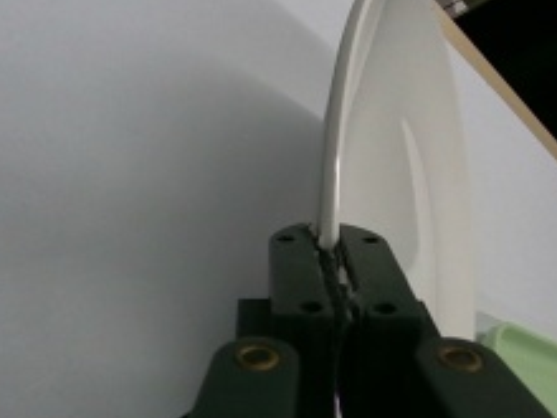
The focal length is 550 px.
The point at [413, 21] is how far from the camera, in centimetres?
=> 21.9 centimetres
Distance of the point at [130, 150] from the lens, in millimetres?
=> 158 millimetres
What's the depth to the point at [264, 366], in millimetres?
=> 70 millimetres
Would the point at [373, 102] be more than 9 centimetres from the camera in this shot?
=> yes
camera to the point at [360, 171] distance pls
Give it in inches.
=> 8.9 inches
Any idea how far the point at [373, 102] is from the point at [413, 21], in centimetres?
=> 3.4 centimetres
